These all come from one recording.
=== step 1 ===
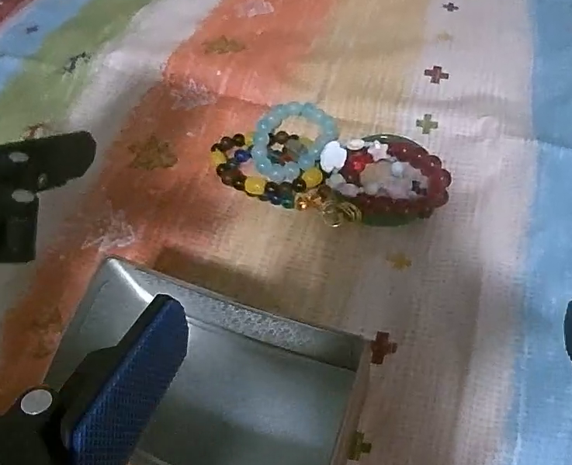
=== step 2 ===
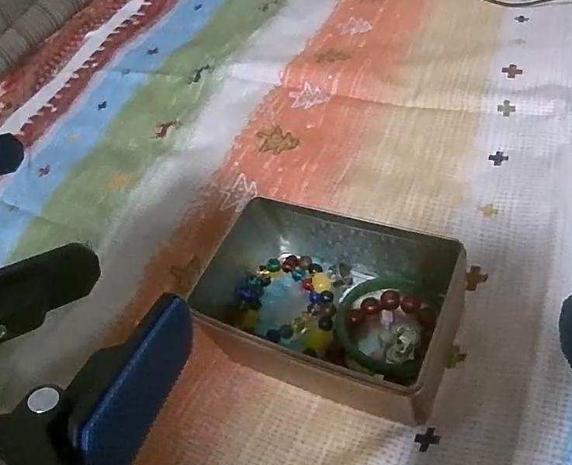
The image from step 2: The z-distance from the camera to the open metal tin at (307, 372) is 25.1 cm.
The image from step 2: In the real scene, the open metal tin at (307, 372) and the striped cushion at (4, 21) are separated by 85.2 cm, point to point.
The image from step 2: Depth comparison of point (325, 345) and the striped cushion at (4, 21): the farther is the striped cushion at (4, 21).
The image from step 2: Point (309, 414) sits 27.8 cm from the camera.
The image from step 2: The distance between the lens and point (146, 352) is 9.5 cm.
